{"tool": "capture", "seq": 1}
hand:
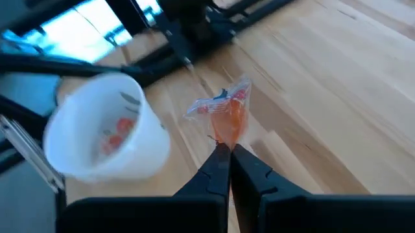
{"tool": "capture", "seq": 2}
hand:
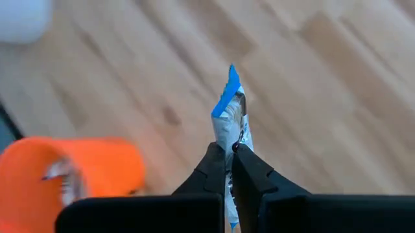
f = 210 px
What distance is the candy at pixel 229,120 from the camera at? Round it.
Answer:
approx. 10 cm
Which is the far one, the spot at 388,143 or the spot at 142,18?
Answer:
the spot at 142,18
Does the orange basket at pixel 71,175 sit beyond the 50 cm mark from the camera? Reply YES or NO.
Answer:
NO
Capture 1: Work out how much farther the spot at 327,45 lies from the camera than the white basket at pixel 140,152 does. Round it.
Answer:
approx. 11 cm
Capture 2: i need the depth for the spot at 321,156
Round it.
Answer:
approx. 26 cm
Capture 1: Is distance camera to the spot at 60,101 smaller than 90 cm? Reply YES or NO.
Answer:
YES
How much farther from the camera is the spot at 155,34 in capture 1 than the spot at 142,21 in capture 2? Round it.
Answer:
21 cm
